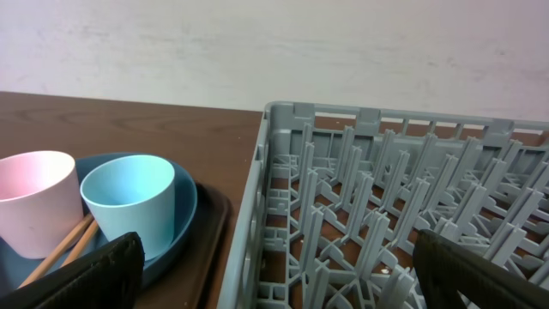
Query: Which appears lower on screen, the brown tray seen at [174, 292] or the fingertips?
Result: The brown tray seen at [174, 292].
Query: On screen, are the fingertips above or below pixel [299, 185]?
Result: Below.
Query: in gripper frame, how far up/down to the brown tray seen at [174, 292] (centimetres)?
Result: 14.3 centimetres down.
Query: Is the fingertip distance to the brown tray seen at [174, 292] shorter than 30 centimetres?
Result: Yes.
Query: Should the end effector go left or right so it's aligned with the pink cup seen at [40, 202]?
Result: Left.
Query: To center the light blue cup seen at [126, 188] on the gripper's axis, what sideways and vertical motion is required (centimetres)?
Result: 14.7 centimetres left; 7.6 centimetres down.
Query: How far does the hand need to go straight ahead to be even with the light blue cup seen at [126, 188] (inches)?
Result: 6.5 inches.
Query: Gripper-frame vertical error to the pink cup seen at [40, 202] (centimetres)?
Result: 6.0 centimetres down.
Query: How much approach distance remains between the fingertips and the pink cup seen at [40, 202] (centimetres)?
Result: 11.7 centimetres.
